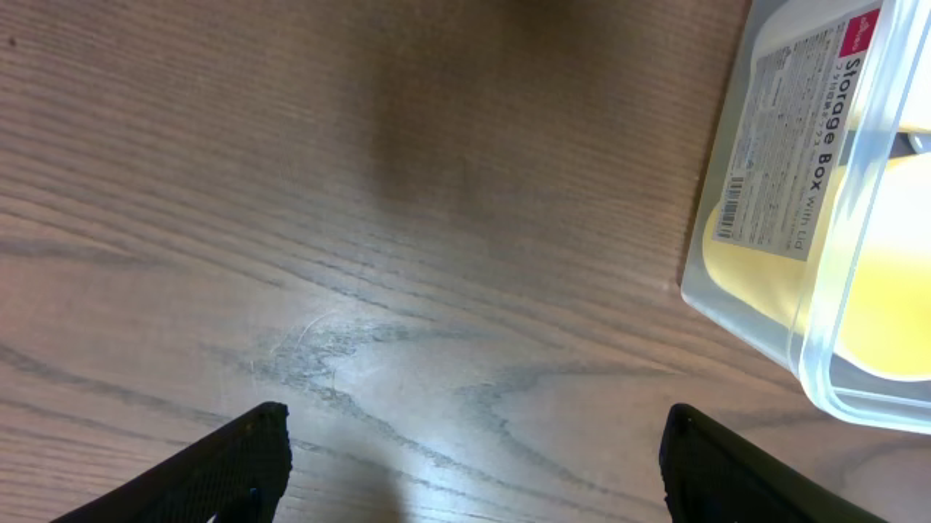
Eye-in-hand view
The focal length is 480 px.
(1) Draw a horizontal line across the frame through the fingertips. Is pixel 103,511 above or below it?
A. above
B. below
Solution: B. below
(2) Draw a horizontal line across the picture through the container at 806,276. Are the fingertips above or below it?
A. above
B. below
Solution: B. below
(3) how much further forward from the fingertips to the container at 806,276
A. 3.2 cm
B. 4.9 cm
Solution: B. 4.9 cm
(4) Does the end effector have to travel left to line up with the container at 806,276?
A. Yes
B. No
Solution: B. No
